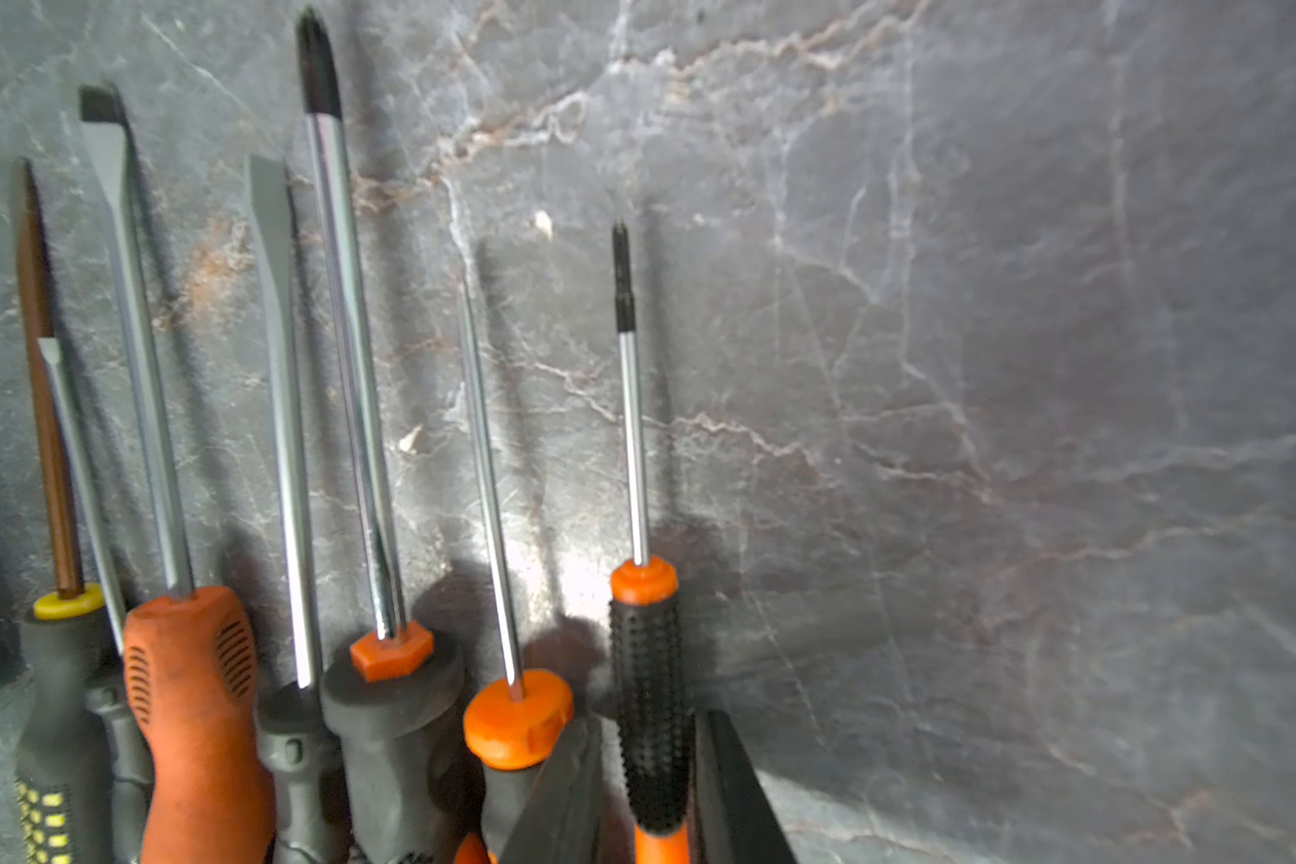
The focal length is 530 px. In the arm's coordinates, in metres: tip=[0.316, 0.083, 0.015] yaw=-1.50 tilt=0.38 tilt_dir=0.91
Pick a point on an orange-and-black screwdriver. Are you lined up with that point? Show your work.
Orange-and-black screwdriver: pixel (643, 655)
Going straight down, the gripper lands at: (670, 765)
Gap right in the picture: about -0.003 m
Gap up in the picture: about 0.022 m
Picture right, in the arm's axes = (cos(yaw), sin(yaw)) = (cos(-1.50), sin(-1.50)) = (0.071, -0.997)
Picture up, in the arm's axes = (-sin(yaw), cos(yaw)) = (0.997, 0.071)
Move = gap right * picture right + gap up * picture up = -0.003 * (0.071, -0.997) + 0.022 * (0.997, 0.071) = (0.022, 0.005) m
Goal = tip + move = (0.316, 0.083) + (0.022, 0.005) = (0.338, 0.088) m
Distance to move = sqrt(0.022^2 + 0.005^2) = 0.023 m
Lined up (within 0.02 m)? 0.023 >= 0.02, so no
